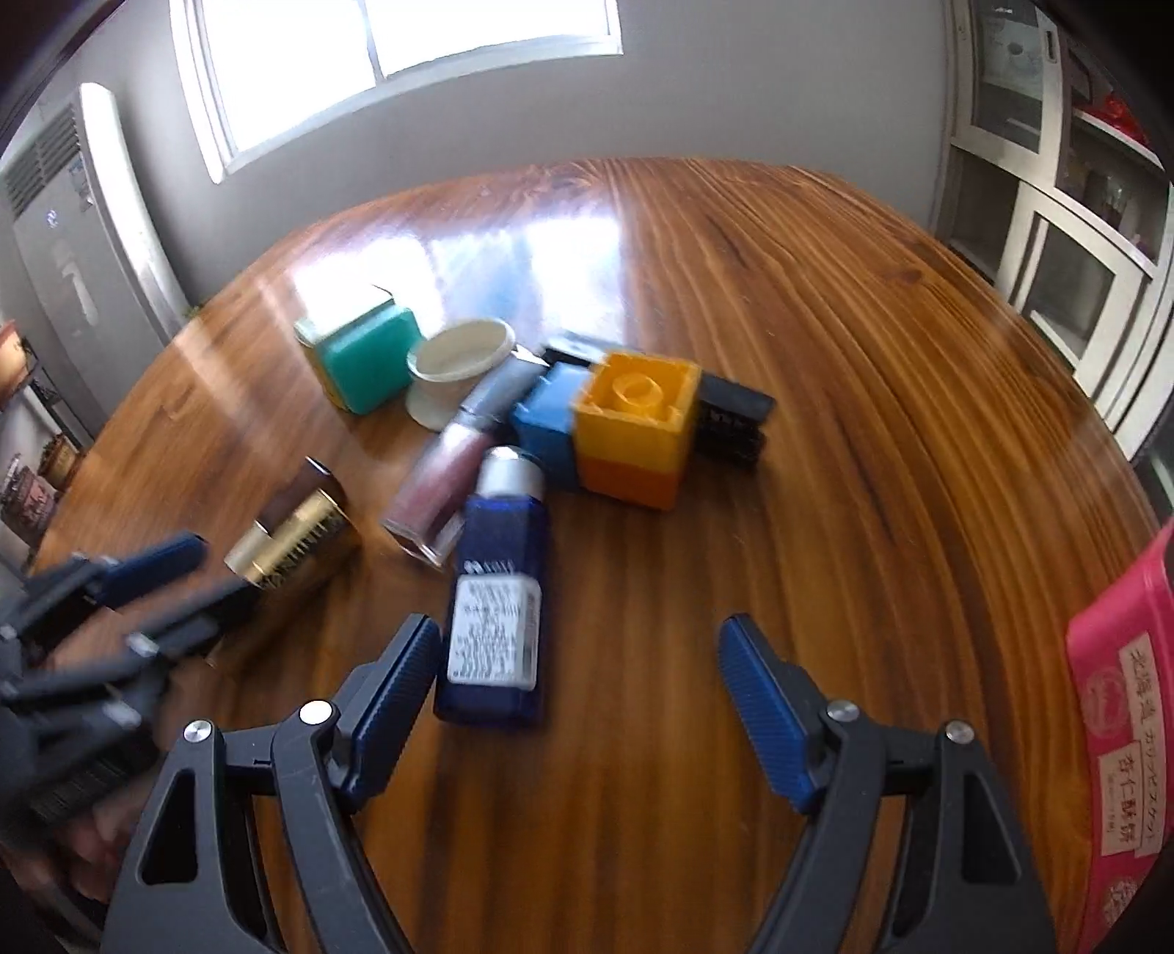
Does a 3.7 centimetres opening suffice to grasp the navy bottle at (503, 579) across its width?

Yes

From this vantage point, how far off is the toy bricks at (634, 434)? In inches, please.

5.0 inches from the camera.

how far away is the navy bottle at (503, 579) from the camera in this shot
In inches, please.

Estimated at 4.7 inches.

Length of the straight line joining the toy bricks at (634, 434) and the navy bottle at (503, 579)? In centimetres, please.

roughly 5.4 centimetres

